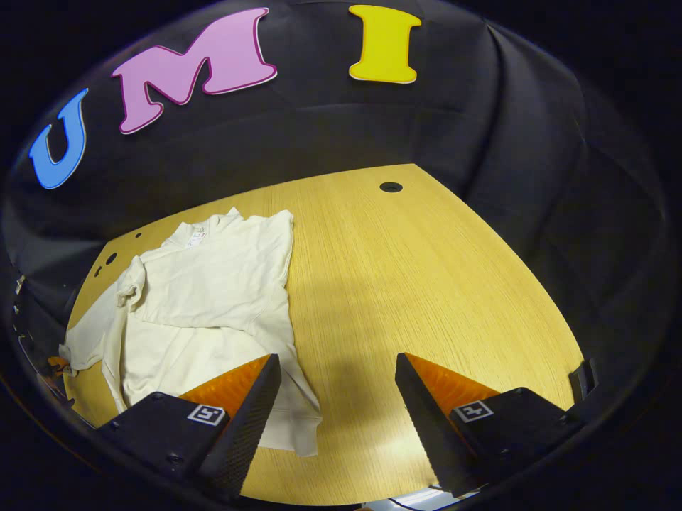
If I'm looking through this camera, how far away is the table at <415, 284>, in millimeters? Leave out the unit.
302

How far from the camera would you say the garment at <209, 291> is, in millimeters? Leave out the unit.
305

Tell me which of the spot at <147, 177> and the spot at <476, 318> sits nearer to the lens.
spot at <476, 318>

Which sits in front relative to the camera, the spot at <251, 98> or the spot at <190, 242>?
spot at <251, 98>

I need to know if the spot at <496, 253> is closer than 600 millimetres to the camera. (yes/no)
Yes.

